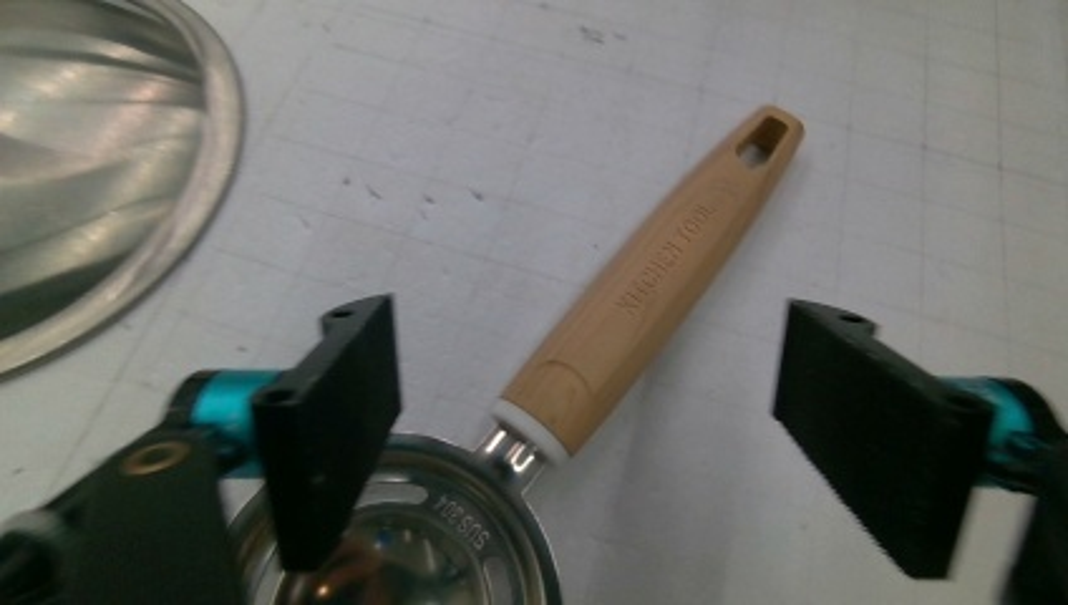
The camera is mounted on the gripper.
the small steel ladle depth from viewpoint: 12cm
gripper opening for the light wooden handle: 2cm
